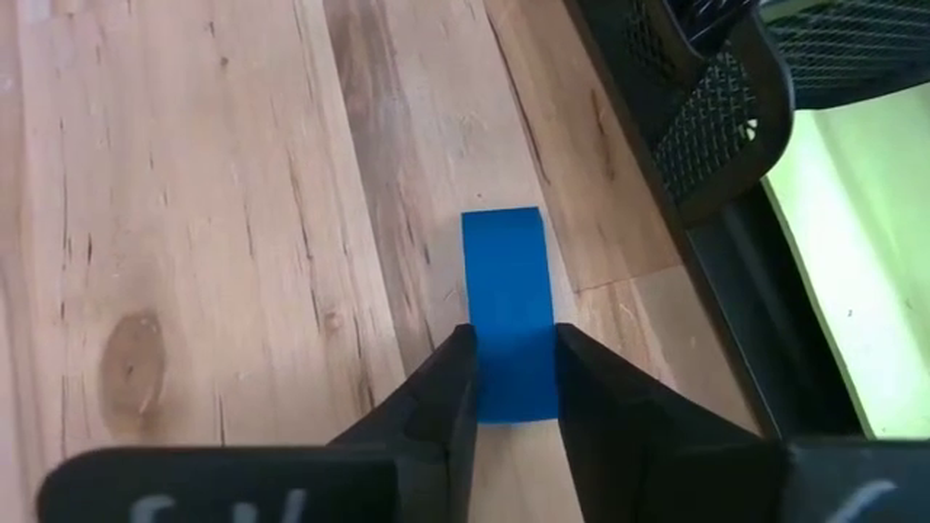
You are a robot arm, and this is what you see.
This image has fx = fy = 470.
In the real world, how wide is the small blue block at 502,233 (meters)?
0.017 m
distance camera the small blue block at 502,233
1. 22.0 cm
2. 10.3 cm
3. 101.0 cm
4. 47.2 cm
2
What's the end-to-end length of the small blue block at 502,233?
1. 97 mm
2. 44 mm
2
